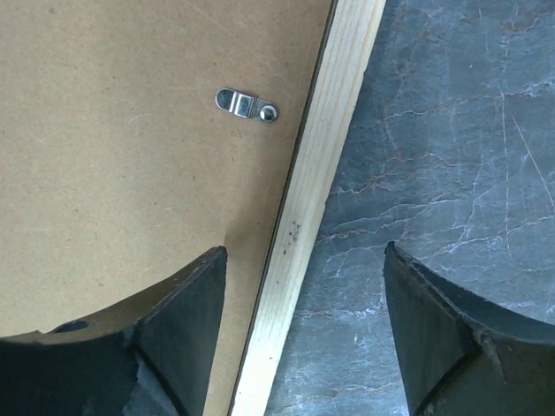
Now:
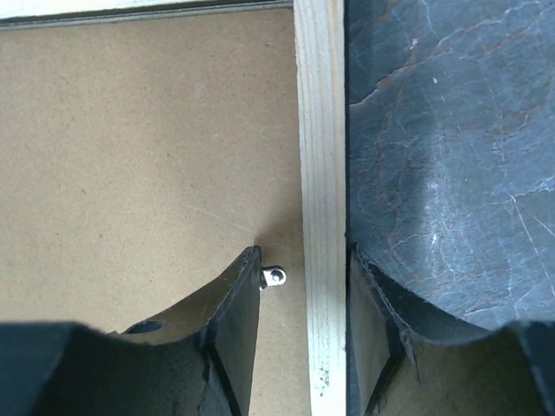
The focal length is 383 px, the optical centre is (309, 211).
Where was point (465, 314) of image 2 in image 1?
[430, 203]
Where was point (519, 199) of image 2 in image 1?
[507, 97]
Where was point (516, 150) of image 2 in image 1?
[518, 49]
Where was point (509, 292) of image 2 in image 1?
[473, 187]
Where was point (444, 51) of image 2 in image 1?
out of view
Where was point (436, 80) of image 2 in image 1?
out of view
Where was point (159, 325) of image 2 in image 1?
on the gripper
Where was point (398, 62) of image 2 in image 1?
out of view
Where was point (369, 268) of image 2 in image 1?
on the gripper
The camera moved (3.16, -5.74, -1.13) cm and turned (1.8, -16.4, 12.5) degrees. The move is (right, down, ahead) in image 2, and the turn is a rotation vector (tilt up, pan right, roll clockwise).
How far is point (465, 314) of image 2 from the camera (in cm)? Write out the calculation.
Match in image 1: (430, 203)
Lens distortion: small
Without the rotation = (430, 203) rotated by (-1.8, 16.4, -12.5) degrees = (561, 172)
Disparity in y = 172 - 314 = -142 px
Pixels from centre = 172 - 211 = -39 px
Depth = (focal length * move down - pixels from centre * move ahead) / disparity = (383 * (-5.74) - (-39) * (-1.13)) / (-142) = (-2198.42 - 44.07) / (-142) = -2242.49 / (-142) = 15.8 cm
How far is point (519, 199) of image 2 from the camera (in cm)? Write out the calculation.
Match in image 1: (507, 97)
Lens distortion: small
Without the rotation = (507, 97) rotated by (-1.8, 16.4, -12.5) degrees = (633, 26)
Disparity in y = 26 - 199 = -173 px
Pixels from centre = 26 - 211 = -185 px
Depth = (focal length * move down - pixels from centre * move ahead) / disparity = (383 * (-5.74) - (-185) * (-1.13)) / (-173) = (-2198.42 - 209.05) / (-173) = -2407.47 / (-173) = 13.9 cm
